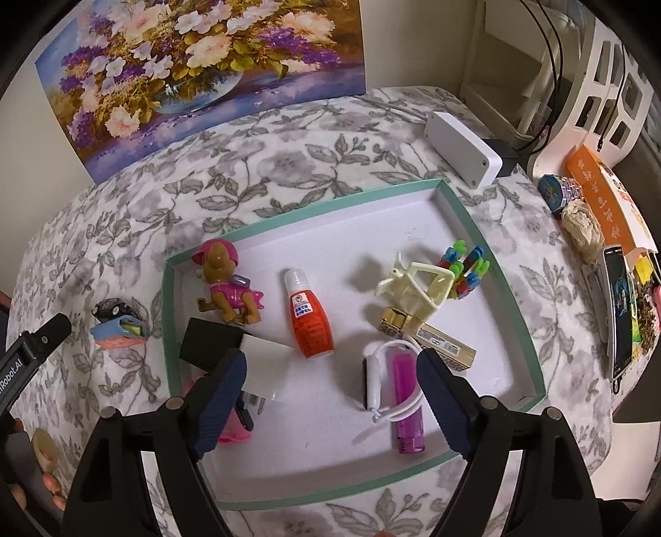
- Which of the pink lighter @ (407, 400) and the orange glue bottle @ (310, 322) is at the greater distance from the camera?
= orange glue bottle
- Which of the pink-capped toy dog @ (227, 281) and the white plug @ (264, 364) is at the greater distance from the camera?
= pink-capped toy dog
- Which of the white box @ (464, 144) and the black block @ (210, 338) is at the greater distance from the camera?
= white box
- Which of the gold box @ (425, 335) and the grey floral cloth @ (313, 157) is at the greater distance from the camera?
= grey floral cloth
